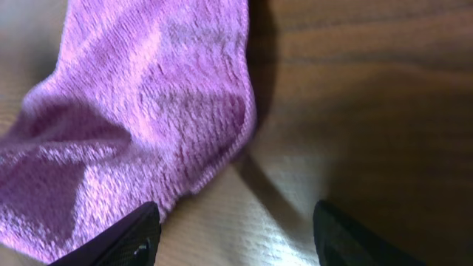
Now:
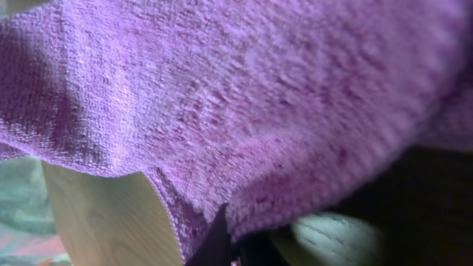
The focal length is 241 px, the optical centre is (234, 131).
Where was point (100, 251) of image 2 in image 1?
out of view
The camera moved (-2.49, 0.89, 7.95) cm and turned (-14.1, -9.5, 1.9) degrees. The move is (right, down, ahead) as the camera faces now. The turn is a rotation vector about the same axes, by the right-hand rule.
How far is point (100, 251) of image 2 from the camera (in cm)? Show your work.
In image 1: out of view, so can't triangulate
Estimated depth ≈ 30.1 cm
